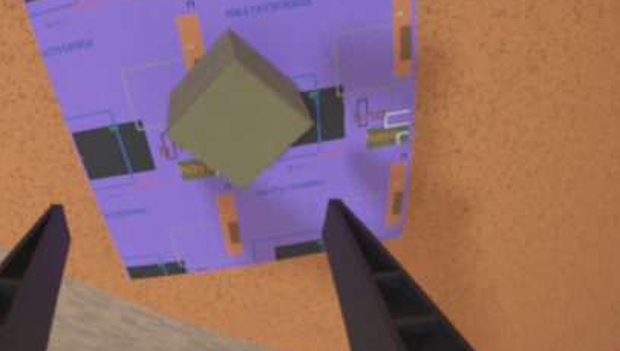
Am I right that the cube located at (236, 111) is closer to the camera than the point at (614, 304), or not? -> Yes
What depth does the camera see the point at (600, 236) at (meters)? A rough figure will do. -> Approx. 0.33 m
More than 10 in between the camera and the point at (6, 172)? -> No
